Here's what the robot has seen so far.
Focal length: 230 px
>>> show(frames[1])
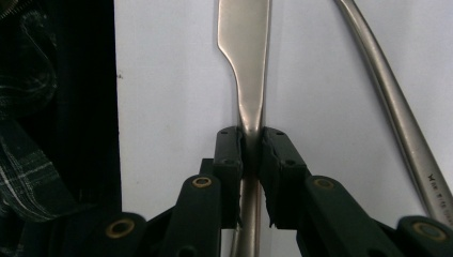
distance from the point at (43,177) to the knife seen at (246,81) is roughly 15 cm
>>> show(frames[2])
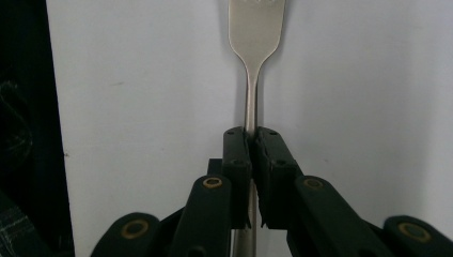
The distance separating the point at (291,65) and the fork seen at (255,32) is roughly 3 cm.
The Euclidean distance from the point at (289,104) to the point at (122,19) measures 9 cm.
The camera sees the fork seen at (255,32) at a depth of 9 cm.
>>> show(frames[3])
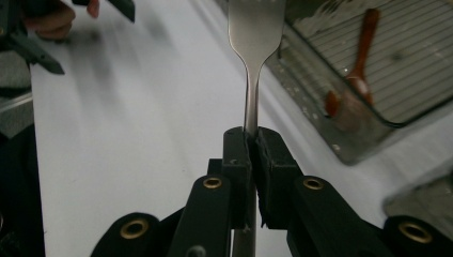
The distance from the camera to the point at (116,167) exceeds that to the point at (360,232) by 17 cm.
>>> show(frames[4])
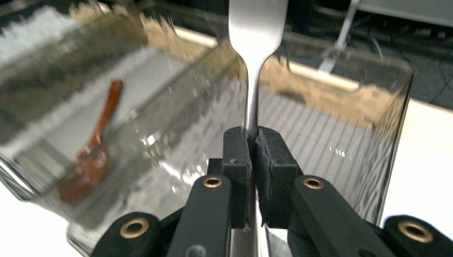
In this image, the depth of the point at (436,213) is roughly 20 cm.
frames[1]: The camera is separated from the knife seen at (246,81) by 8 cm.
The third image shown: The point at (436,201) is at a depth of 13 cm.
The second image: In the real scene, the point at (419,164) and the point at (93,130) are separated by 16 cm, point to point.
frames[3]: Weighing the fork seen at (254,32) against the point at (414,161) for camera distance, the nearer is the fork seen at (254,32).
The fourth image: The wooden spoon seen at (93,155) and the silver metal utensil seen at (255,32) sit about 15 cm from each other.
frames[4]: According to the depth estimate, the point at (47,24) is 39 cm from the camera.
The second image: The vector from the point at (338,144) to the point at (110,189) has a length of 12 cm.
